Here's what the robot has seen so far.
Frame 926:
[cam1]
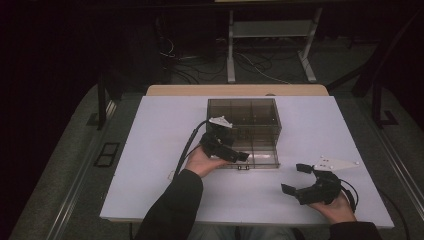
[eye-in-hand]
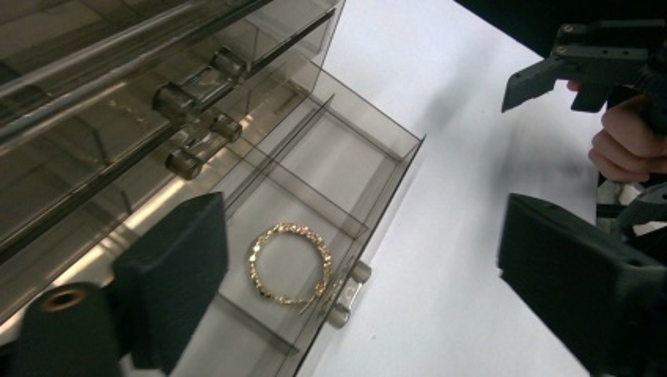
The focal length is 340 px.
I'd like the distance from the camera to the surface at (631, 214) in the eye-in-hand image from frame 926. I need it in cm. 16.1cm
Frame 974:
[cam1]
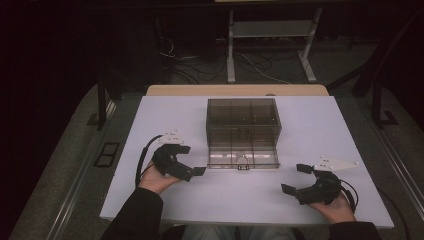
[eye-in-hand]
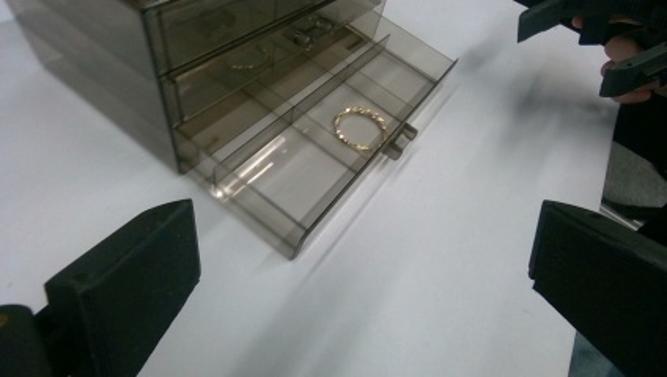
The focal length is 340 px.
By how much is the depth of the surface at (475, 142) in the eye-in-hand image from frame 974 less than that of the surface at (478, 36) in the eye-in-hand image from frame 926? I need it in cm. 8.4cm
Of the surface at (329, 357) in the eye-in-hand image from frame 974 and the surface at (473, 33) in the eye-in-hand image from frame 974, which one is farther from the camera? The surface at (473, 33) in the eye-in-hand image from frame 974
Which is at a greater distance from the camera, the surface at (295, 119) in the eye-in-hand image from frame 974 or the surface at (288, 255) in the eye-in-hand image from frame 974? The surface at (295, 119) in the eye-in-hand image from frame 974
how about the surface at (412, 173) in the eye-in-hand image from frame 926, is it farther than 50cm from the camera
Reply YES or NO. NO
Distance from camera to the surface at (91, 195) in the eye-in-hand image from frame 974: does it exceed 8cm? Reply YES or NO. YES
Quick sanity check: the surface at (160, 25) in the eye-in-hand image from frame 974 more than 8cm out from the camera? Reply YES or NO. YES
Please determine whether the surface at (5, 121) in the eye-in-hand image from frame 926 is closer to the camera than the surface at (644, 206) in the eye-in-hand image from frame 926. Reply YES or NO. YES
